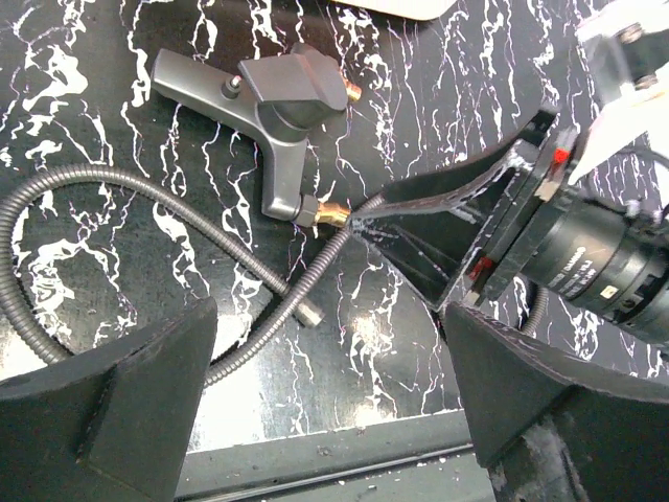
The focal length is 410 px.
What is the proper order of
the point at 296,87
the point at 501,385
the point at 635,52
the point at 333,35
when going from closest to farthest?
the point at 501,385, the point at 635,52, the point at 296,87, the point at 333,35

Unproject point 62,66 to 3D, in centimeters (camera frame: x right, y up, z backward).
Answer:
(-21.2, 14.6, -31.2)

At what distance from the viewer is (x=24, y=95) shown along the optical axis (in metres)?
0.297

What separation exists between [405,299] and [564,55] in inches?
20.29

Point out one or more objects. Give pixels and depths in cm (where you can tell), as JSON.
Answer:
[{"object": "brass thread", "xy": [332, 214]}, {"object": "nozzle", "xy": [293, 99], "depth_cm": 25.6}, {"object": "worktop", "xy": [63, 63], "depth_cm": 31.2}, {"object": "hose", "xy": [105, 175], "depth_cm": 30.2}]

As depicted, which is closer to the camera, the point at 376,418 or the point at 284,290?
the point at 284,290

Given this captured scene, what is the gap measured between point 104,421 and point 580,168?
0.658 ft

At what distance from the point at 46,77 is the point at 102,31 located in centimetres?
6.1

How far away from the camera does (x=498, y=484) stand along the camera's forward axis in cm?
10.3

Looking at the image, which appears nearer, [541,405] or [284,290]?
[541,405]

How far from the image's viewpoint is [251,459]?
0.328 meters

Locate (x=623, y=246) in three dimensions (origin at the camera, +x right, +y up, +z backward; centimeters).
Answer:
(13.8, 0.4, -19.4)

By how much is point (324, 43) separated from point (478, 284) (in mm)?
327

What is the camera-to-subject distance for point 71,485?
70 millimetres

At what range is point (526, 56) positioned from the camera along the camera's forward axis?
59.1cm

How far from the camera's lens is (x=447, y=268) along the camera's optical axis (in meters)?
0.228

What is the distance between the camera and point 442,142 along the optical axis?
48.2 cm

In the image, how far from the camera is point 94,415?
0.241ft
